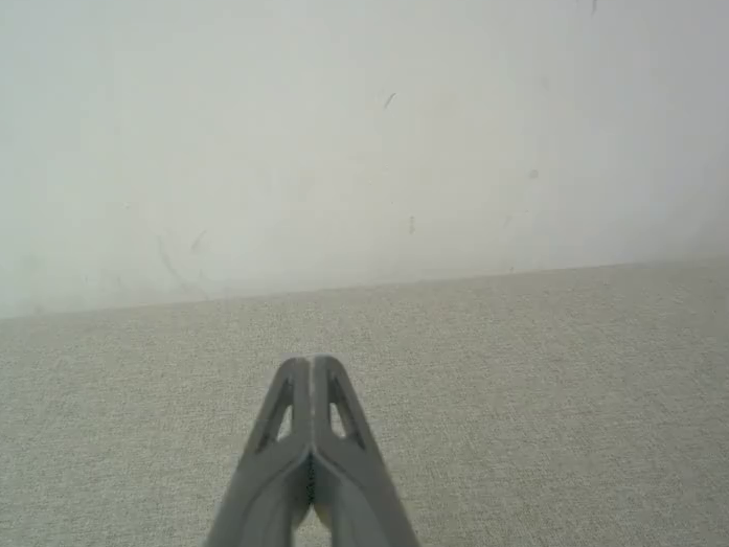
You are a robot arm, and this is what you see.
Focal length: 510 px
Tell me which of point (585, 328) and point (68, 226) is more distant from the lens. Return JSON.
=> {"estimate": "point (68, 226)"}
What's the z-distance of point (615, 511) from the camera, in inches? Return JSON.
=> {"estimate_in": 9.4}
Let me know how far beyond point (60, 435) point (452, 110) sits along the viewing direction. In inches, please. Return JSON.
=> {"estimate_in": 8.9}
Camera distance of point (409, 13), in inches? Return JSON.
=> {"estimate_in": 18.1}
